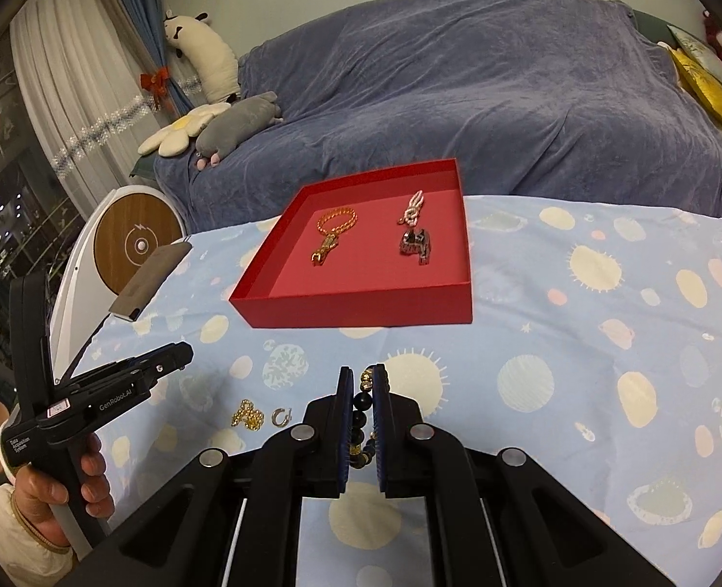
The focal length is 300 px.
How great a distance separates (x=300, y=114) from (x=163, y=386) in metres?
1.208

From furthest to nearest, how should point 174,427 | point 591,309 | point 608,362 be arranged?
point 174,427
point 591,309
point 608,362

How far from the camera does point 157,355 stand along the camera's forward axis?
18.3cm

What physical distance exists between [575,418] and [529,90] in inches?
38.09

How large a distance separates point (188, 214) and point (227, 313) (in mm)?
1062

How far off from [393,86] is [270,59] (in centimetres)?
78.5

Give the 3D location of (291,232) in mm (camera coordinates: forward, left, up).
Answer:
(412, 99, 86)

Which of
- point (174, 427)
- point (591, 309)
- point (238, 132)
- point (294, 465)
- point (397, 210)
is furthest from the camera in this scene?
point (238, 132)

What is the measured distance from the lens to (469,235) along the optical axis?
0.319m

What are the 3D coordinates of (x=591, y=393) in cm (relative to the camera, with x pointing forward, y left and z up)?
(16.5, -17.3, -7.4)

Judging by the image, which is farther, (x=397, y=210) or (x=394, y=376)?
(x=397, y=210)

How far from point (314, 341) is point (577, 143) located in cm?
78.3

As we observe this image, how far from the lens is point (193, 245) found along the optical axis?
562 millimetres

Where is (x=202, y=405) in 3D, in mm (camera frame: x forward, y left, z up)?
(269, 169, -118)

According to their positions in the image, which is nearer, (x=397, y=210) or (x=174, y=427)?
(x=174, y=427)

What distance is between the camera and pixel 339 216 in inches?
17.15

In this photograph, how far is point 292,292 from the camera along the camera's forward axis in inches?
13.75

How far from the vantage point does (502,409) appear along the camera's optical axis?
0.616ft

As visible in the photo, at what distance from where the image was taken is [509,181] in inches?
26.45

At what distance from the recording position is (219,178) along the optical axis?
1.013 metres

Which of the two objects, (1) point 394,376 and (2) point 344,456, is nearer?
(2) point 344,456

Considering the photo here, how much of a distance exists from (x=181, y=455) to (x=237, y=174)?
0.992m

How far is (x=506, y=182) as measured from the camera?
677 millimetres
